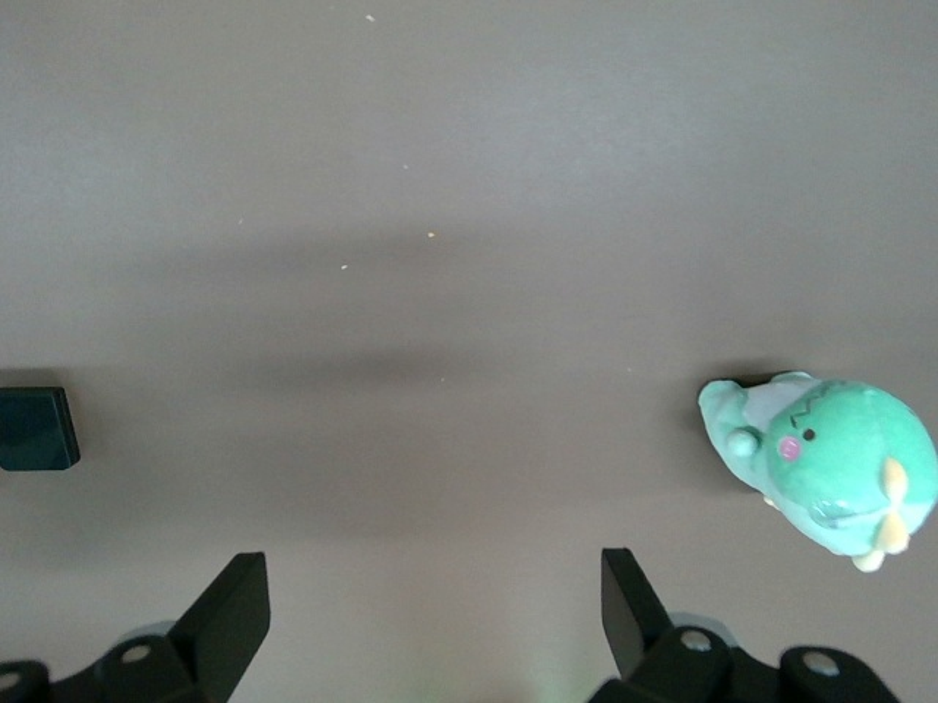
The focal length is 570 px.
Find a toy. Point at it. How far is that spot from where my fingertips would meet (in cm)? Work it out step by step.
Where the fingertips would meet: at (435, 560), depth ≈ 16.4 cm
Toy: at (839, 454), depth ≈ 36.6 cm
Forward = object depth - fingertip depth = 36.6 - 16.4 = 20.2 cm
Right of the fingertips ≈ 24.9 cm
Down from the fingertips ≈ 0.6 cm
Distance = √(forward² + right² + down²) = √(20.2² + 24.9² + 0.6²) = 32.1 cm
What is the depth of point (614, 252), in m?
0.494
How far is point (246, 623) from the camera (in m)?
0.138
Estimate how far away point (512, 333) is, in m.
0.518
